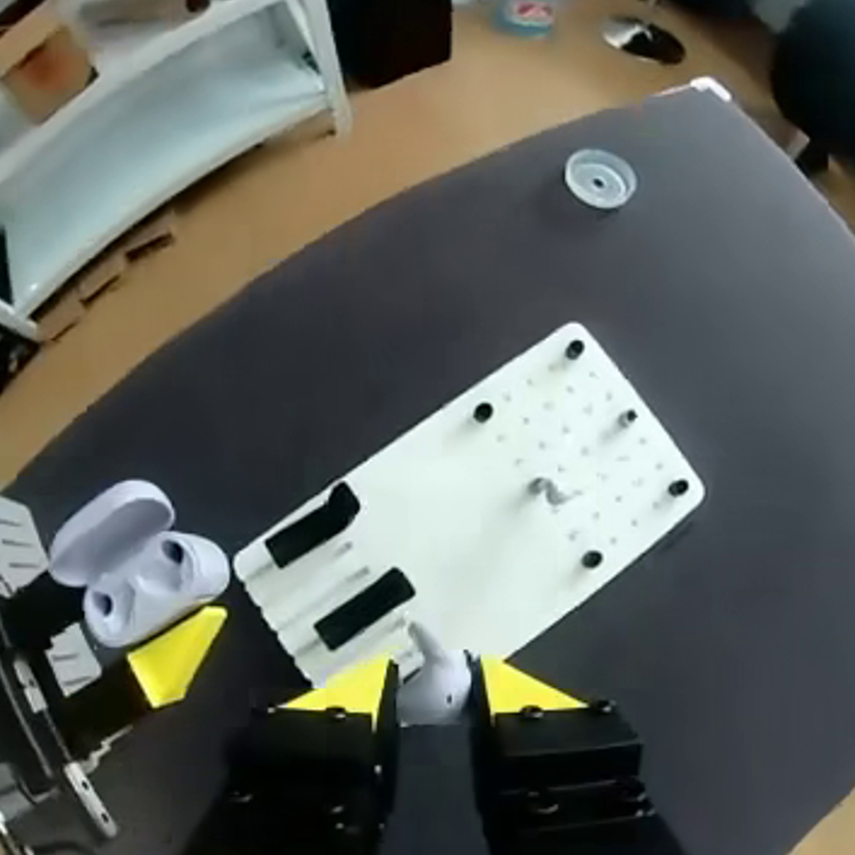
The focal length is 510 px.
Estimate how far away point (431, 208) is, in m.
0.373
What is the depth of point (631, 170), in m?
0.381
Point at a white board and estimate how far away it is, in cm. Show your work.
Pixel: (505, 484)
Edges: (404, 436), (540, 633)
Size in the image = √((540 − 404)² + (633 − 436)²) = 239 px
True size ≈ 15.7 cm
Depth = focal length × true size / size in the image = 510 × 15.7 / 239 = 33.5 cm
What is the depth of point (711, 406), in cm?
34.6
